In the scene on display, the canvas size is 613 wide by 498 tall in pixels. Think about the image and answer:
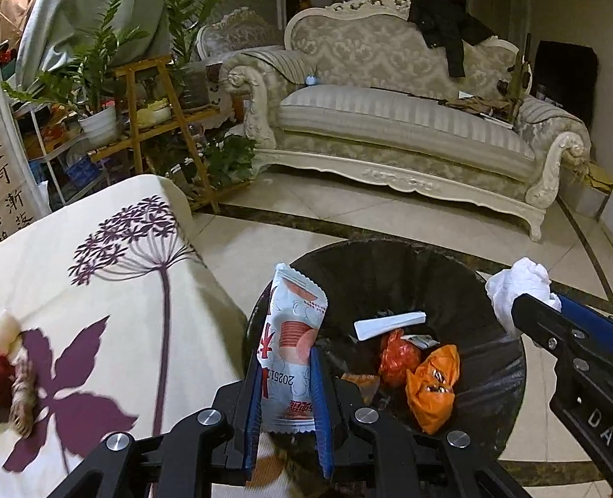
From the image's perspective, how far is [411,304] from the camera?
1.204ft

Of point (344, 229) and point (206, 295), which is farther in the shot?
point (344, 229)

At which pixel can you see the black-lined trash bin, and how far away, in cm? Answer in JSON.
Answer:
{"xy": [504, 396], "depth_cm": 20.2}

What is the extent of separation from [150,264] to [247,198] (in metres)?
1.295

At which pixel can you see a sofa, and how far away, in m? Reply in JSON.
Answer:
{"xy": [406, 116], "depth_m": 1.194}

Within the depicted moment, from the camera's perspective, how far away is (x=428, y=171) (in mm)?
1319

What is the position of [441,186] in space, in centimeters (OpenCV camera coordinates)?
(64.7, -31.2, 133.1)

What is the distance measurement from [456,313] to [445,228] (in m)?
1.105

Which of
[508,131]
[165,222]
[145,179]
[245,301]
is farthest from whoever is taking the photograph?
[508,131]

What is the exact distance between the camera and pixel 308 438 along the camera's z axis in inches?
7.30

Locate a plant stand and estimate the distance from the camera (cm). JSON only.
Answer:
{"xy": [137, 118], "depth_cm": 90.9}

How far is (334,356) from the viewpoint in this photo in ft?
0.936

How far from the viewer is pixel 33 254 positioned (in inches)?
8.85

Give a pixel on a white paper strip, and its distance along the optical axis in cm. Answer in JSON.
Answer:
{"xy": [388, 324], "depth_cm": 33.8}

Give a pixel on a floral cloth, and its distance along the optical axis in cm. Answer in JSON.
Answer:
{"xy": [86, 274], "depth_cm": 19.7}

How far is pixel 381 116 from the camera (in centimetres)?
120.9

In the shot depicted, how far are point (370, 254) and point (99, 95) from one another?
1157 mm

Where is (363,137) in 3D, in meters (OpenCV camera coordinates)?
(0.260, -0.509, 1.290)

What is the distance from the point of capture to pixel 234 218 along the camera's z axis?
134.1 cm

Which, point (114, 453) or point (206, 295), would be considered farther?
point (206, 295)

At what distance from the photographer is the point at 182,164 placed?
4.205 feet

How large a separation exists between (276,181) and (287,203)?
23.4cm
